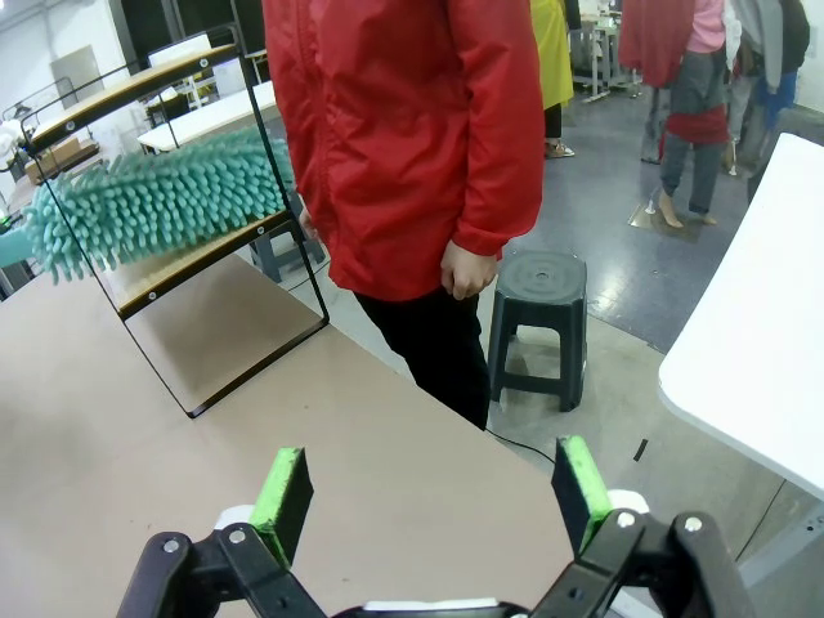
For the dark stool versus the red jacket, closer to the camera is the red jacket.
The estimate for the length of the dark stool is 0.442 m.
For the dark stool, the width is 0.284 m.
